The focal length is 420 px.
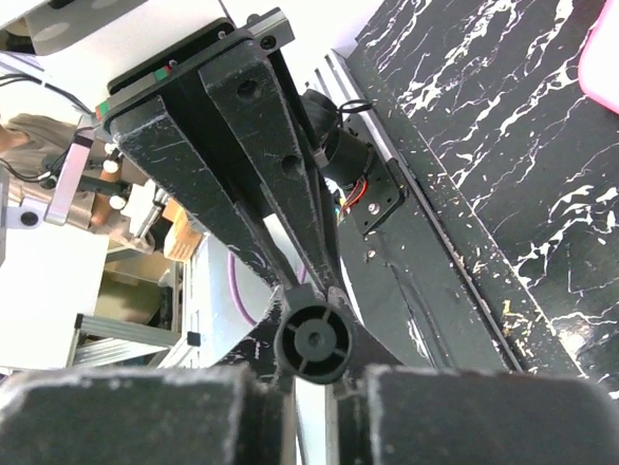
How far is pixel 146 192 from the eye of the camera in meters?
1.434

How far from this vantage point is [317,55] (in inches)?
29.25

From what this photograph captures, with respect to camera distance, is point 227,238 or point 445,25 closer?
point 227,238

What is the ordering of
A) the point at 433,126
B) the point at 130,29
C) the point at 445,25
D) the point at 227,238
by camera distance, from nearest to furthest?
1. the point at 130,29
2. the point at 227,238
3. the point at 433,126
4. the point at 445,25

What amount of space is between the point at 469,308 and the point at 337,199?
0.871 ft

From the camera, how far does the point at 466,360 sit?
13.46 inches

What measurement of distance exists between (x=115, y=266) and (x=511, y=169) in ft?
10.628

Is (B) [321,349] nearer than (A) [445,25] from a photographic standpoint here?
Yes

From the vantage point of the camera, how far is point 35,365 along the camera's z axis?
6.714 ft

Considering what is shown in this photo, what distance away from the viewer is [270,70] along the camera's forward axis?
137mm

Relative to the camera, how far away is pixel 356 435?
0.177 ft

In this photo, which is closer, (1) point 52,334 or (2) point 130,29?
(2) point 130,29

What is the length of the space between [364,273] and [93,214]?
1357mm

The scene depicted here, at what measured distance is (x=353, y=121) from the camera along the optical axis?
1.967 feet

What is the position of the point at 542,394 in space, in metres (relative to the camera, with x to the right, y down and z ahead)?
(0.020, 0.014, 0.034)

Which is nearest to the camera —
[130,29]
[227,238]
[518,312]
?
[130,29]

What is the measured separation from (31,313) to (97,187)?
45.48 inches

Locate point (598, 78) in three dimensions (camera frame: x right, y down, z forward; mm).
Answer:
(215, -114, 302)

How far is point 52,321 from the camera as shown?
2149mm

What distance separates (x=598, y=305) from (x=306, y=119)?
0.248m

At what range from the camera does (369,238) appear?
0.490 meters

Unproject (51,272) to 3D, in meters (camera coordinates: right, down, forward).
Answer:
(-1.393, 0.215, 2.237)

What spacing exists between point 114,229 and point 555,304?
157.9 centimetres
